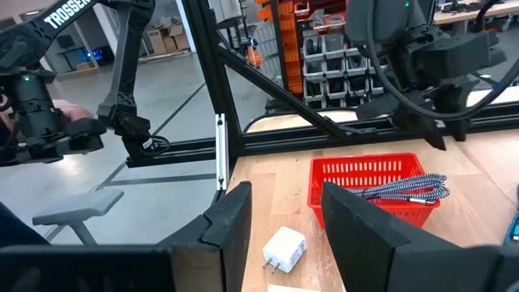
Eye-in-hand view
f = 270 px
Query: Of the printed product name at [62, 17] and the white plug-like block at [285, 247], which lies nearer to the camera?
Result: I'd say the white plug-like block.
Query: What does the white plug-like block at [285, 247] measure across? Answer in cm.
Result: Probably around 4.1 cm.
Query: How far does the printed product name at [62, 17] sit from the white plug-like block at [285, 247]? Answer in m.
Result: They're about 0.538 m apart.
